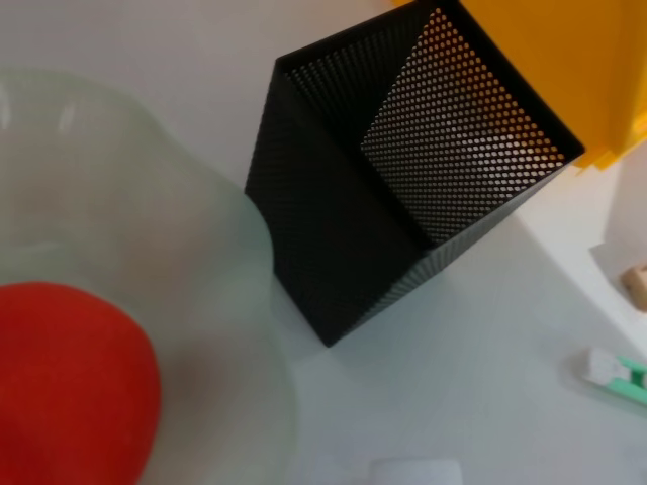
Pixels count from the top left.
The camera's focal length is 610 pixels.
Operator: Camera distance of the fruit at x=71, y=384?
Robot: I'd estimate 17.9 centimeters.
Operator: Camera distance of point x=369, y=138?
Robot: I'd estimate 28.0 centimeters.
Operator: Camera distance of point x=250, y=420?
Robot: I'd estimate 20.6 centimeters.
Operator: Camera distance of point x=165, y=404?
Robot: I'd estimate 23.3 centimeters.
